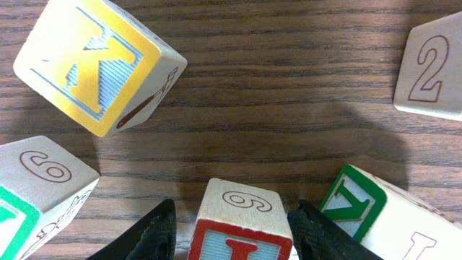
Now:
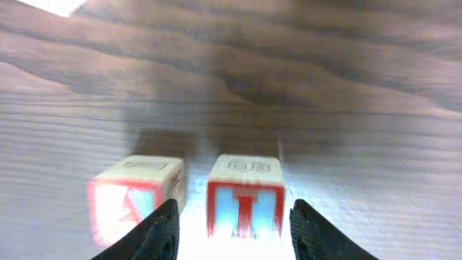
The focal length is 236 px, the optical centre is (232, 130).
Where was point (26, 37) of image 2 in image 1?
out of view
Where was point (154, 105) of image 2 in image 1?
out of view
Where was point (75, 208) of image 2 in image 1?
out of view
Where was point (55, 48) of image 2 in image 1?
out of view
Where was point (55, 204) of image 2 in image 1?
out of view
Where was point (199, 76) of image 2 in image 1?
out of view
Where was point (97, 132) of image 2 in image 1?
out of view
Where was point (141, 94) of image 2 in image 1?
out of view
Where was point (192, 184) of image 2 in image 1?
out of view
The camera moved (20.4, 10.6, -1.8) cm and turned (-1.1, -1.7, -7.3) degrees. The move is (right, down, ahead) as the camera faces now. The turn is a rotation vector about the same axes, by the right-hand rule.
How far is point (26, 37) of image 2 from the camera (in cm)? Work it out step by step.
In image 1: out of view, so can't triangulate
Estimated depth ≈ 11.5 cm
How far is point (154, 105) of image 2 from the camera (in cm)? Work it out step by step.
In image 1: out of view, so can't triangulate
Estimated depth ≈ 11.6 cm
